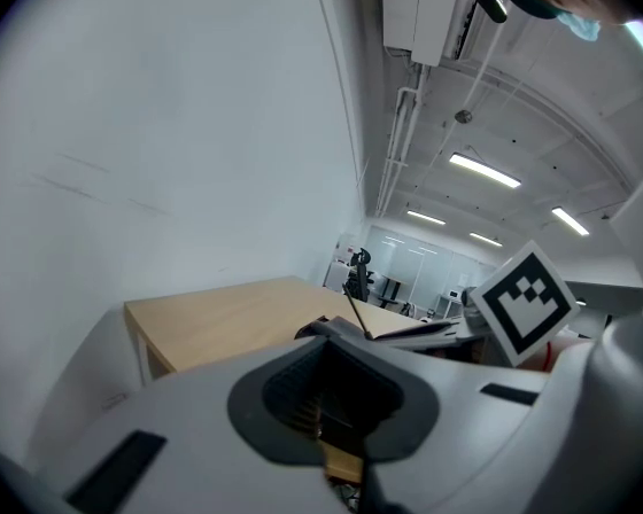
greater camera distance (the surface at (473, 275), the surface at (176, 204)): the surface at (473, 275)
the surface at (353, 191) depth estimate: 223 centimeters
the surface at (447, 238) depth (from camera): 424 centimeters
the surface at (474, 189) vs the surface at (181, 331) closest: the surface at (181, 331)
